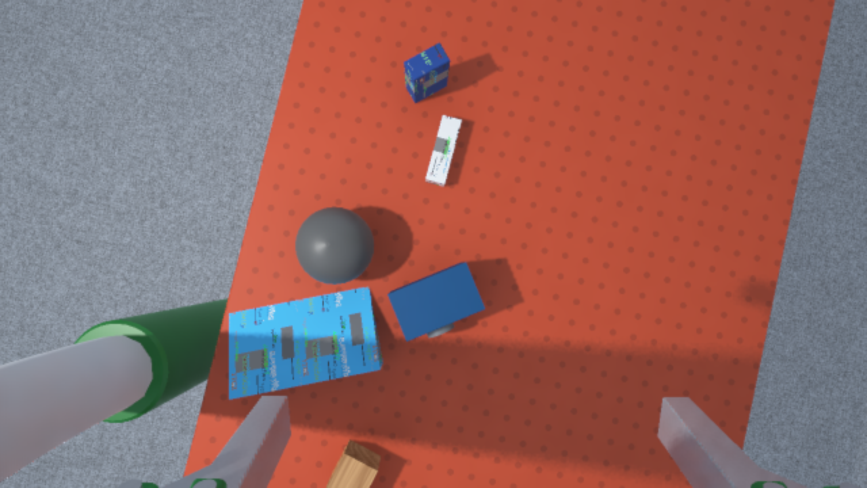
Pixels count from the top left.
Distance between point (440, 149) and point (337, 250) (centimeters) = 13.4
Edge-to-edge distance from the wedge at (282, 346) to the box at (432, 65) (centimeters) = 17.7
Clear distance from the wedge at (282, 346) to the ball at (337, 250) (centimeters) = 2.0
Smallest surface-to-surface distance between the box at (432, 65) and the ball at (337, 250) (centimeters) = 11.8
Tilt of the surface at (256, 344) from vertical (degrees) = 67
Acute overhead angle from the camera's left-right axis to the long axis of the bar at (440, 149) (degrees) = 75
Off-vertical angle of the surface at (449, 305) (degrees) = 90
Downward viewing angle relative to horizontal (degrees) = 88
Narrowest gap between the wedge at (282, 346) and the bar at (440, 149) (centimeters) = 11.1
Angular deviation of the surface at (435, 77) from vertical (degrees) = 0
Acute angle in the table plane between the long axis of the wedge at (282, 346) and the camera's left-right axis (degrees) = 11
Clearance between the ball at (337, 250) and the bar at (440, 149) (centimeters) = 6.7
